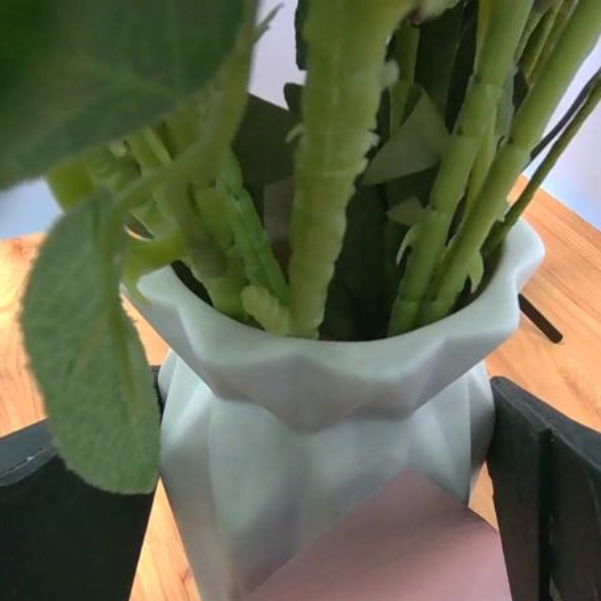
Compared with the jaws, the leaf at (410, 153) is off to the right.
